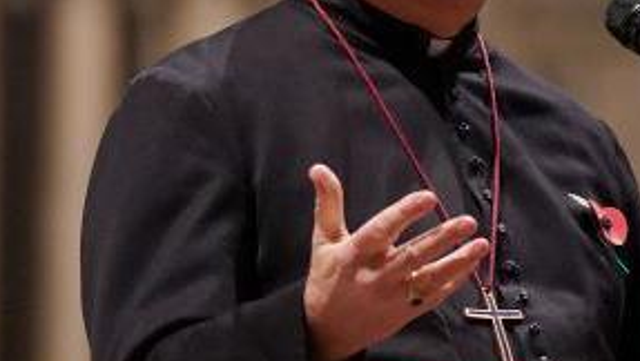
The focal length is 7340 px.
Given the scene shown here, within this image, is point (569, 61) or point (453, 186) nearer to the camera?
point (453, 186)

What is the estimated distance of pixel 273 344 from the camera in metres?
6.34

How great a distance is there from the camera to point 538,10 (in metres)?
28.9

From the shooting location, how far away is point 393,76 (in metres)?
7.17

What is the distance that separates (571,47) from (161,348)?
22578 millimetres

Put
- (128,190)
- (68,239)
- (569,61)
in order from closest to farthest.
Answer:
(128,190) → (68,239) → (569,61)

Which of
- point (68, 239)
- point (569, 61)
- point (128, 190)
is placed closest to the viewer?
point (128, 190)

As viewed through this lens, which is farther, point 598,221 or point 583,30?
point 583,30

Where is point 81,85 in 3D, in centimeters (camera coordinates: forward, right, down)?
(2496, -81, -32)

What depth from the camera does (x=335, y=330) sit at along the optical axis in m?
6.30

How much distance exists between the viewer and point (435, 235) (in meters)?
6.11

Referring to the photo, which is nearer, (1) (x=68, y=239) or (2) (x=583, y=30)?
(1) (x=68, y=239)

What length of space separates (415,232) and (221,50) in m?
0.31

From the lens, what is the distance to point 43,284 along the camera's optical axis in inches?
957

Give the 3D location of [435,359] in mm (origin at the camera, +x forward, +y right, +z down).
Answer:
(6825, 108, 167)

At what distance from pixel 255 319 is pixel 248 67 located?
2.24 ft

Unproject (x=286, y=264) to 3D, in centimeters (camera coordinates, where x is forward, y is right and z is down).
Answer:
(682, -3, 8)

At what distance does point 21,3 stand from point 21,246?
0.99 metres

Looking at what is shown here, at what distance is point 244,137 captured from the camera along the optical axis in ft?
22.6

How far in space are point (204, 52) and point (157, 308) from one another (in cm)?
55

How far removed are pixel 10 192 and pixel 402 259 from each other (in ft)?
61.4

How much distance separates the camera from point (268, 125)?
693 cm

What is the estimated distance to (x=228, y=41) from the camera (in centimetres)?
712
